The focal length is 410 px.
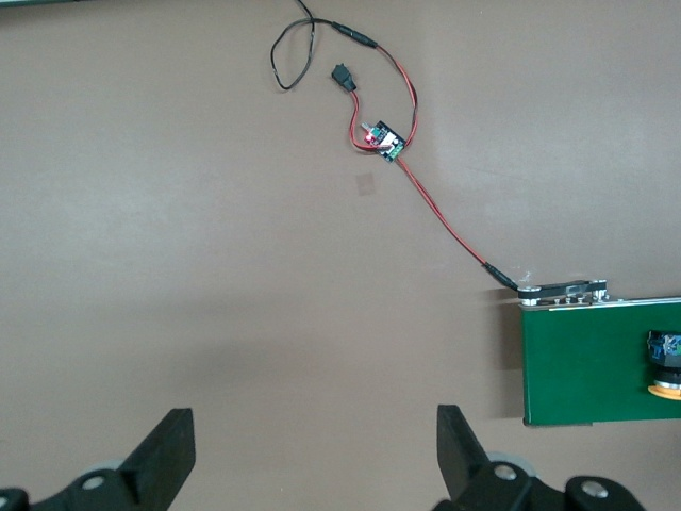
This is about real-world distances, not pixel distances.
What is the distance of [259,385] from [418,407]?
235mm

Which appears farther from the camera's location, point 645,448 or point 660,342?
point 645,448

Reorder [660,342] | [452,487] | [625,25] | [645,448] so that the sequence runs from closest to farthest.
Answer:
1. [452,487]
2. [660,342]
3. [625,25]
4. [645,448]

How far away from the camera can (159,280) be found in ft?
1.98

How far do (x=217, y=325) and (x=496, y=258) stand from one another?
1.347 ft

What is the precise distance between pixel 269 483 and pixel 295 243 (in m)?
0.37

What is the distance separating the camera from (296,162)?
22.77 inches

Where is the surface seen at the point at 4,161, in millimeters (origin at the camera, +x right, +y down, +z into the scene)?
(-496, -144, 598)

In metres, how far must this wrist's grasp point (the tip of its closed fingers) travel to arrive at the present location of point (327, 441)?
0.49

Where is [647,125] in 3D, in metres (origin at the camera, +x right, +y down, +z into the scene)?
(0.408, -0.181, 0.549)

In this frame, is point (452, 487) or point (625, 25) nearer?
point (452, 487)

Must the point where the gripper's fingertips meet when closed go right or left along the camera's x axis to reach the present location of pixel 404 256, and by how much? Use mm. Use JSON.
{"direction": "right", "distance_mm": 96}

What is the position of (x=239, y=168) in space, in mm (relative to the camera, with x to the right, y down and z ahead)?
(-147, -129, 583)

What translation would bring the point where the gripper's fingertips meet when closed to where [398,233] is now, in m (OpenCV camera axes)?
(0.087, -0.099, 0.415)

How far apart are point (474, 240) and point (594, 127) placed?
22.0 cm

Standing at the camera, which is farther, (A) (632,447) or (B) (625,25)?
(A) (632,447)

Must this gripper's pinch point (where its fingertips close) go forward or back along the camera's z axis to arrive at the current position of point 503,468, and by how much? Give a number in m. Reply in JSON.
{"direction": "back", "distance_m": 0.059}

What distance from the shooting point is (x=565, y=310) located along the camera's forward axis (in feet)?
1.67

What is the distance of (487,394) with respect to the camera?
0.59 metres

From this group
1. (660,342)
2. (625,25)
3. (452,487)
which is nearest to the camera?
(452,487)

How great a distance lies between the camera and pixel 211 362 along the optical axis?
0.61 metres

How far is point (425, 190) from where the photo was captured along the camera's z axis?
1.875ft

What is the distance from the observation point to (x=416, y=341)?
0.59m

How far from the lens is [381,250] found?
0.58m

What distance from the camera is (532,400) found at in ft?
1.71

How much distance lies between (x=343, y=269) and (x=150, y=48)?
0.41 metres

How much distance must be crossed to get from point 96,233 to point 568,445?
0.75 m
